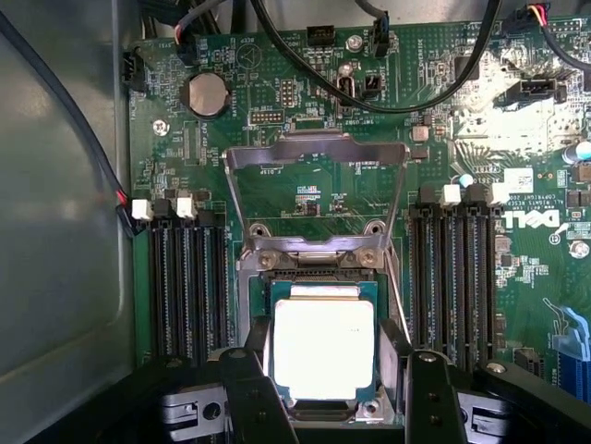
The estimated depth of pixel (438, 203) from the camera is 157 mm.
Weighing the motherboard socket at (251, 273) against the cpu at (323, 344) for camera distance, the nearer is the cpu.
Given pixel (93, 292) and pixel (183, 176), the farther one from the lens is pixel (183, 176).
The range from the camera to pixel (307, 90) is 173 mm.
